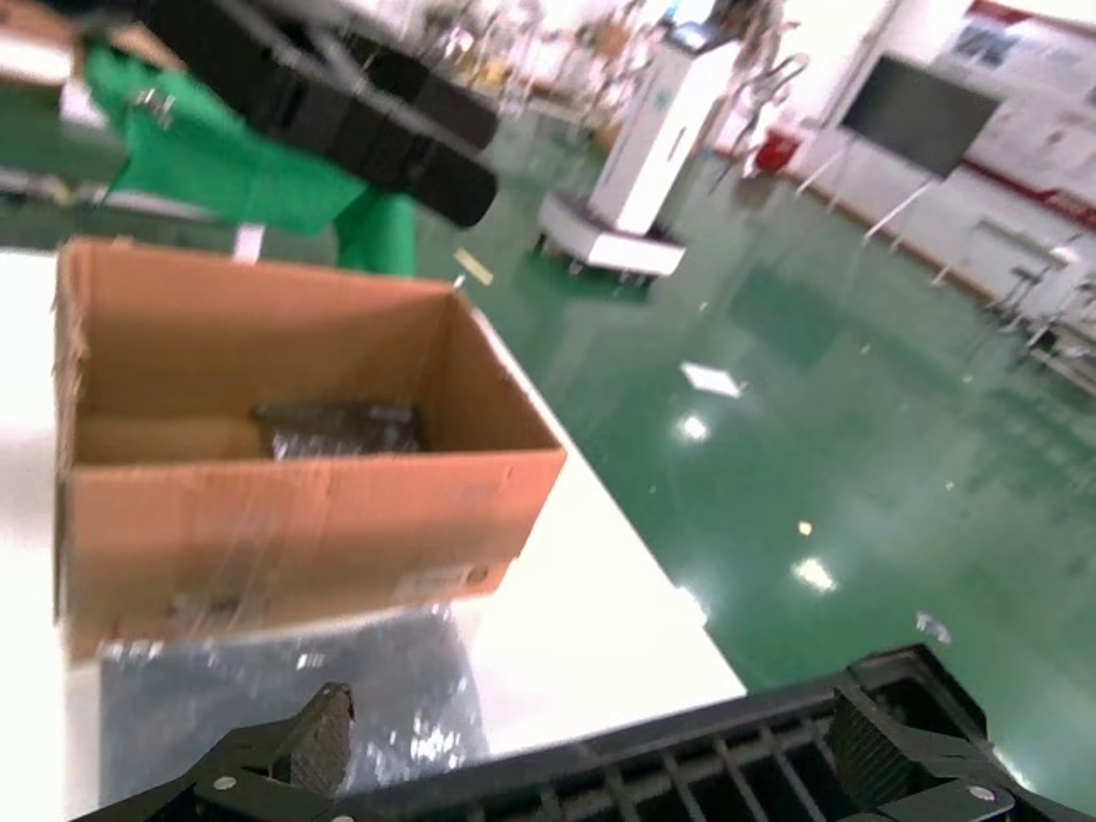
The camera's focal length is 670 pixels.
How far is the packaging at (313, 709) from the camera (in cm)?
41.5
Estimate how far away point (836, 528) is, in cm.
230.1
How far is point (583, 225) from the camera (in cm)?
307.2
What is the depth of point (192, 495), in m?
0.357
